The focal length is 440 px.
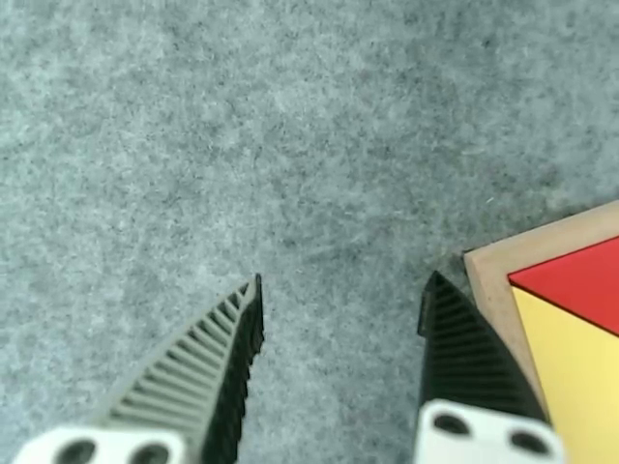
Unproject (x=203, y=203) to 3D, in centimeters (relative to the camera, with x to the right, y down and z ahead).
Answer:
(-3.5, -1.0, 14.9)

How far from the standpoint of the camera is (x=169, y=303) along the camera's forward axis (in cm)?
15.2

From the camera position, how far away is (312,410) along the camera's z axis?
157mm

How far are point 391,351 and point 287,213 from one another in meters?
0.062

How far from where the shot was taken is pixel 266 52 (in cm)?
14.7

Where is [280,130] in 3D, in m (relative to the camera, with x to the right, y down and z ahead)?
(-0.009, -0.035, 0.149)

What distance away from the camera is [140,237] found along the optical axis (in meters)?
0.149

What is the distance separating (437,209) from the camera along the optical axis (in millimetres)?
154

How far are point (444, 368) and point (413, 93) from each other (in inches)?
3.82

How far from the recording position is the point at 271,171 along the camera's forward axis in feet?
0.491

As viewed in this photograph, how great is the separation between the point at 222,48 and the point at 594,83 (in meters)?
0.129

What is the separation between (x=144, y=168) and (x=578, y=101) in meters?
0.152

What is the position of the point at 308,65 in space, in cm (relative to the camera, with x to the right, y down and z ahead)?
(0.0, -5.7, 14.9)

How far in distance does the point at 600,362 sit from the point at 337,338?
9.0cm

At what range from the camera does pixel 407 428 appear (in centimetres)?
15.9

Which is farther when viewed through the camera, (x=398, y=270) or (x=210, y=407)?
(x=398, y=270)

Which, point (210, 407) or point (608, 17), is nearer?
point (210, 407)

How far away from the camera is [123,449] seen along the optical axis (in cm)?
6.6

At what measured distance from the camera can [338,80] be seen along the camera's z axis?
0.149m

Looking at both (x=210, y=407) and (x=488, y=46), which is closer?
(x=210, y=407)

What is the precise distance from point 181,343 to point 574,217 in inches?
5.28
